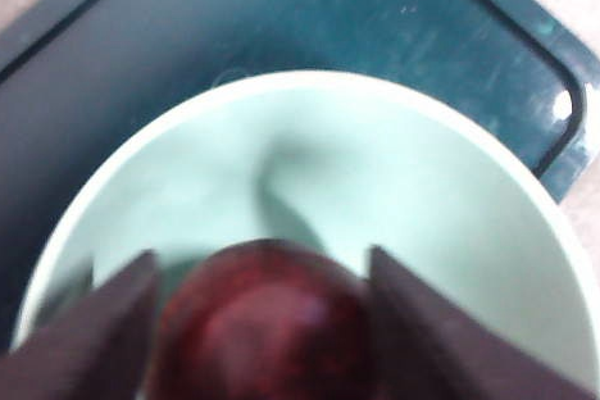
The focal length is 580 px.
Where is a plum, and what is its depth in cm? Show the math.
Pixel: (267, 341)
Edge pixels: (157, 335), (371, 335)
Apparent size = 371 − 157 = 214 px
Real size ≈ 4.0 cm
Distance = focal length × real size / apparent size = 580 × 4.0 / 214 = 10.8 cm
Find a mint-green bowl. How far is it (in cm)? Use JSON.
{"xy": [421, 176], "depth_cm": 14.1}
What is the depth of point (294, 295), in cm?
10.8
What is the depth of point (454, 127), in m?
0.128
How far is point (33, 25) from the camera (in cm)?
18.4
